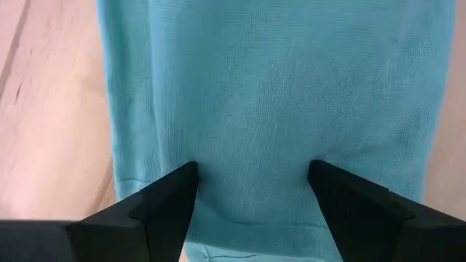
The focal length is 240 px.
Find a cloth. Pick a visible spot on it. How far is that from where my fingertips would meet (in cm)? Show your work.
Where the fingertips would meet: pixel (256, 174), depth: about 11.0 cm
Cloth: pixel (259, 86), depth: about 10.8 cm
Ahead = object depth - fingertip depth = 10.8 - 11.0 = -0.2 cm
Right of the fingertips: about 0.1 cm
Down from the fingertips: about -4.1 cm
Distance = sqrt(ahead^2 + right^2 + down^2) = sqrt((-0.2)^2 + 0.1^2 + (-4.1)^2) = 4.1 cm
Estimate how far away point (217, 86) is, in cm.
11.0
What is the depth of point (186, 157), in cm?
11.6
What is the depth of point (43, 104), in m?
0.133
